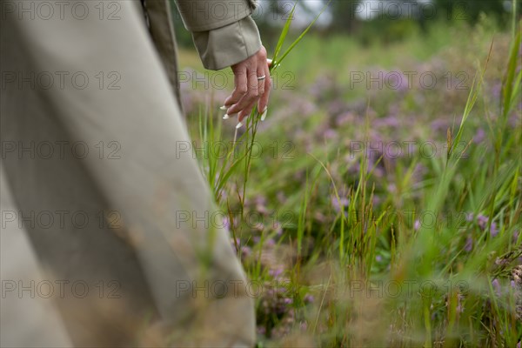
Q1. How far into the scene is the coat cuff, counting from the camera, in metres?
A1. 1.66 m

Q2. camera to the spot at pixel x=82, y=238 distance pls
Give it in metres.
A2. 1.58 m

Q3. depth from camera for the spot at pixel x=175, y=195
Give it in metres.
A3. 1.52 m

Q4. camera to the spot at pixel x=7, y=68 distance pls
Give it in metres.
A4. 1.60 m

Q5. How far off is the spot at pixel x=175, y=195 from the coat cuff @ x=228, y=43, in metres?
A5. 0.35 m

